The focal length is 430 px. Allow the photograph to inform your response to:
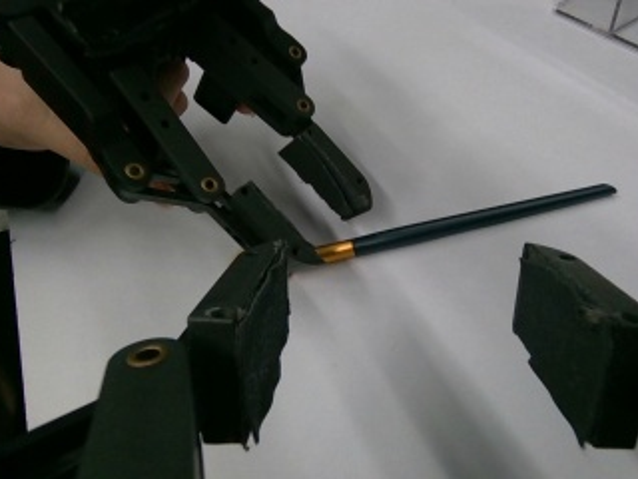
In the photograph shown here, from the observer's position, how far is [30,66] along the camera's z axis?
0.448 feet

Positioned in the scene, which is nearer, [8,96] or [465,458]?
[465,458]

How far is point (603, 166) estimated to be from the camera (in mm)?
174

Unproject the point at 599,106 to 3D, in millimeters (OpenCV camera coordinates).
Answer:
(132, -63, 192)

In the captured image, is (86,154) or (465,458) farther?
(86,154)

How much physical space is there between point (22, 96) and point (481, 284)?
0.601 ft

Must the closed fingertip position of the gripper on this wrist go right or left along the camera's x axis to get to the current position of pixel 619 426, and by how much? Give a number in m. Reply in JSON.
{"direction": "right", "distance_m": 0.029}

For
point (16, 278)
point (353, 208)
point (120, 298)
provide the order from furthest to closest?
point (16, 278) → point (120, 298) → point (353, 208)

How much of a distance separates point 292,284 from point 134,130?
8.2 centimetres

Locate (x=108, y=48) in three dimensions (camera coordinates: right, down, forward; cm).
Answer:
(-6.5, -5.9, 14.1)

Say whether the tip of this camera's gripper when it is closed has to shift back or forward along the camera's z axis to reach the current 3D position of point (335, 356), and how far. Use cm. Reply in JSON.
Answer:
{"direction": "forward", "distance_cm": 5.0}

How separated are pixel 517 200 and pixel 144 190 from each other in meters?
0.14

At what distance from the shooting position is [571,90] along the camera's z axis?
0.20 metres

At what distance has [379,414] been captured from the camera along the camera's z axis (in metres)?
0.14

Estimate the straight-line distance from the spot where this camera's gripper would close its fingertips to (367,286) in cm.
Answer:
6.4

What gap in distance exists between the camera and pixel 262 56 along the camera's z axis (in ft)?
0.55

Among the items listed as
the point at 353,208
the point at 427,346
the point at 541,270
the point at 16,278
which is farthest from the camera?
the point at 16,278

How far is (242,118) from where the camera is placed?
261 mm

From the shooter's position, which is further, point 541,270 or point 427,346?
point 427,346

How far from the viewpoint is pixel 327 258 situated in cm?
18.1

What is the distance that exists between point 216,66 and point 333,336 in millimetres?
113

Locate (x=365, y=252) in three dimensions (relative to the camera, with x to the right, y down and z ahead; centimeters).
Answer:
(2.0, 0.5, 17.9)

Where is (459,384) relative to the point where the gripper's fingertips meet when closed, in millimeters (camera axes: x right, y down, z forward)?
(28, 42, 32)

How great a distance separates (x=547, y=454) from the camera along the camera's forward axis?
0.406 feet

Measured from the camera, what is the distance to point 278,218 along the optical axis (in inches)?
6.26

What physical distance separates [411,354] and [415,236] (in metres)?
0.05
